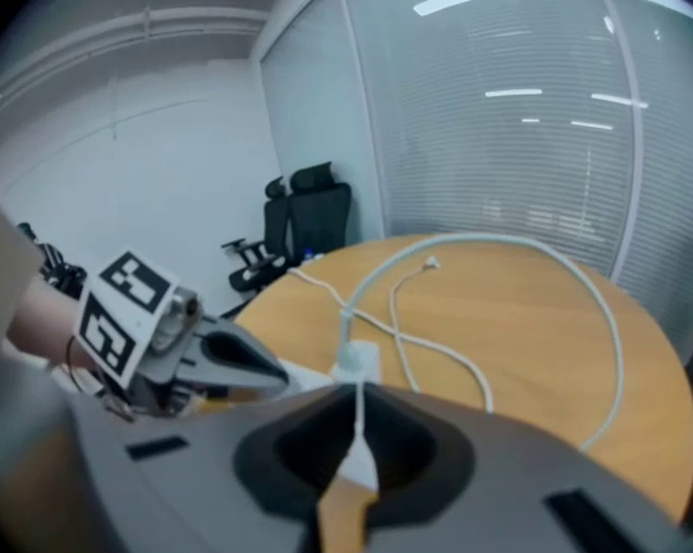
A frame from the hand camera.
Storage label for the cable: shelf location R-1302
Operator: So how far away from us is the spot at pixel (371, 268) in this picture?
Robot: Looks like 53.7 cm.
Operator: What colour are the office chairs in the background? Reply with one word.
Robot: Black
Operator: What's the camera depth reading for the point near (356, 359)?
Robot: Roughly 14.7 cm from the viewpoint.
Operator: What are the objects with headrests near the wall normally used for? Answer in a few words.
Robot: Sitting on
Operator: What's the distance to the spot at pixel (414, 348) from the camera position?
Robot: Maybe 25.8 cm.
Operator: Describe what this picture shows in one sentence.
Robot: Two grey grippers, one with black-and-white square markers on it, are at a round wooden table with white cables on it, in a room with office chairs and a glass partition.
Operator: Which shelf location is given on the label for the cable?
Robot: The shelf location for the cable is R-1302.
